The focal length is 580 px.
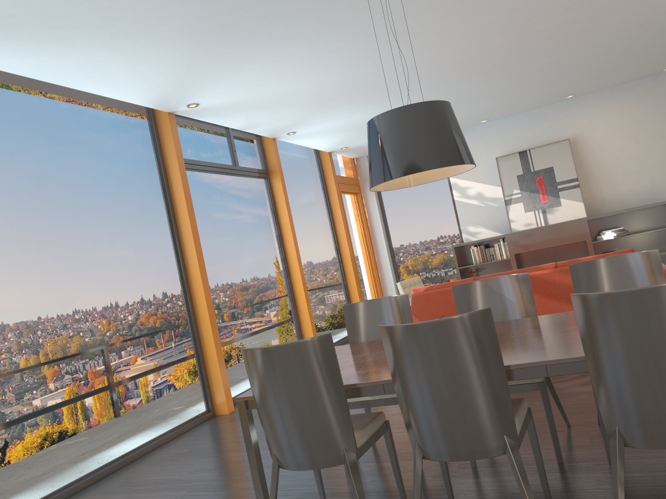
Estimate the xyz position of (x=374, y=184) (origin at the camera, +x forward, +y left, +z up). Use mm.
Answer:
(2939, -210, 307)

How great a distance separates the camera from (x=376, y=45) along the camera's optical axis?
5308 mm

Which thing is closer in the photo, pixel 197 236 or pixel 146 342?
pixel 146 342

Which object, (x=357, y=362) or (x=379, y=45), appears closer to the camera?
(x=357, y=362)

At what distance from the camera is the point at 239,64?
16.6 feet

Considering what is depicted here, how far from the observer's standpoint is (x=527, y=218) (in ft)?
31.6

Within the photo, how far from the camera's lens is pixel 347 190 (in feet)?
33.7

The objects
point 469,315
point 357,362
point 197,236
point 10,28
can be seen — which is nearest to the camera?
point 469,315

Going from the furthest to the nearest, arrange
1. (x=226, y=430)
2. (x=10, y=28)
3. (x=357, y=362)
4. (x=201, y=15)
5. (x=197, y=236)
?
(x=197, y=236) > (x=226, y=430) > (x=201, y=15) > (x=10, y=28) > (x=357, y=362)

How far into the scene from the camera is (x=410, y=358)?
7.51 feet

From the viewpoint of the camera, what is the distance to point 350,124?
8.13 meters

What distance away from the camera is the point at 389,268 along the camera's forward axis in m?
10.8

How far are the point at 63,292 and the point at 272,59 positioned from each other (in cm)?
263

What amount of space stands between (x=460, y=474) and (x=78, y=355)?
10.1 feet

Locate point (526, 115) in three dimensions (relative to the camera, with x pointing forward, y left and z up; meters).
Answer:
(9.87, -3.31, 2.21)

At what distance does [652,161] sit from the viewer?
9172mm

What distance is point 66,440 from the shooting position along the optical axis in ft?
14.1

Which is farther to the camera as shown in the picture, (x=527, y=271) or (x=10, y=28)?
(x=527, y=271)

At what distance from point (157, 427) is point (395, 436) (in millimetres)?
2341

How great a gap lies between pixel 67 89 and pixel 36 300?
1909 millimetres

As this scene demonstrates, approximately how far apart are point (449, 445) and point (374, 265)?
8.48 metres

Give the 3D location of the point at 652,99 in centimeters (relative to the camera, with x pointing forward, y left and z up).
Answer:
(913, -505, 229)

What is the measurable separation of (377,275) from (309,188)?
2.44 meters
